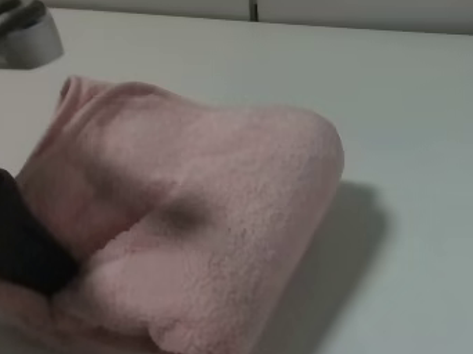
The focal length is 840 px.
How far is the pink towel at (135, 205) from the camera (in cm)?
44.2
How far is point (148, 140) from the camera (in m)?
0.466
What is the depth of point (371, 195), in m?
0.531
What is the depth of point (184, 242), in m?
0.426
